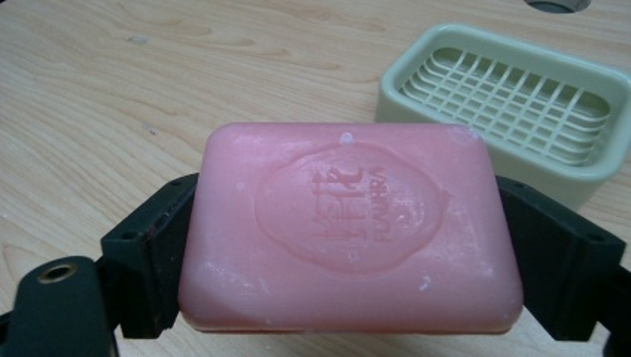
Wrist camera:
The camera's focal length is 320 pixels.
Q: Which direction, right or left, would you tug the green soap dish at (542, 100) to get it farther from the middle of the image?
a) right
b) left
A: a)
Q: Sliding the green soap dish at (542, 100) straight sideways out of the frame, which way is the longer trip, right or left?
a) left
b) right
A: a)
